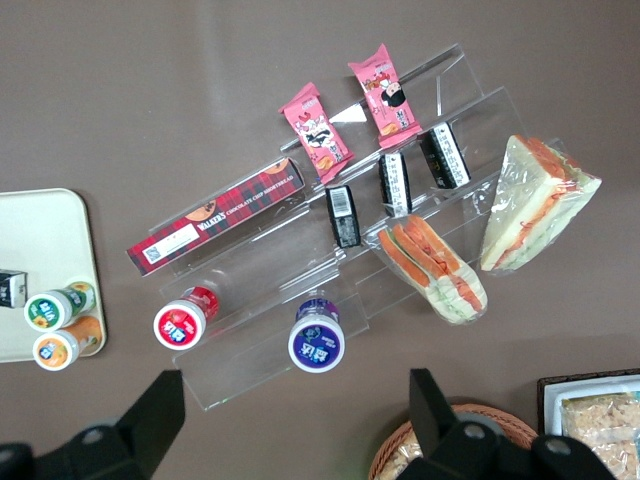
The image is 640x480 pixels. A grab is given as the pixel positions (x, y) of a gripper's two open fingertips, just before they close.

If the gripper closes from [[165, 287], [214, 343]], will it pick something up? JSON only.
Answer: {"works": true}

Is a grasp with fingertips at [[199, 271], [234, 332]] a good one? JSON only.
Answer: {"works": false, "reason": "slips"}

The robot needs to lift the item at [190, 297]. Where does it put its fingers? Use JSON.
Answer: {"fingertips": [[164, 296], [209, 341]]}

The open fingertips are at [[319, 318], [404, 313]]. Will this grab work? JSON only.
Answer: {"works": false, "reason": "finger_hits_object"}

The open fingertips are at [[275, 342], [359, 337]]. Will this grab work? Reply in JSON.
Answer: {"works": true}

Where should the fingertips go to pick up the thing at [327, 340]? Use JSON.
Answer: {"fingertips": [[281, 332], [353, 336]]}

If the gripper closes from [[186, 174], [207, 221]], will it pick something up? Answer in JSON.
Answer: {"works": false, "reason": "finger_hits_object"}

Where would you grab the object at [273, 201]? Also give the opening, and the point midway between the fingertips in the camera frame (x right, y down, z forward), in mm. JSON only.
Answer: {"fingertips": [[208, 195], [232, 237]], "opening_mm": 62, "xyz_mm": [-135, -31, 503]}

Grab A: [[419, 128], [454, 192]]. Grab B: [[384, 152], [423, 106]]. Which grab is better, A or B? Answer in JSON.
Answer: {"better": "A", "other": "misses"}

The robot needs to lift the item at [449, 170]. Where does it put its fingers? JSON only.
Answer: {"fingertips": [[433, 122], [450, 193]]}

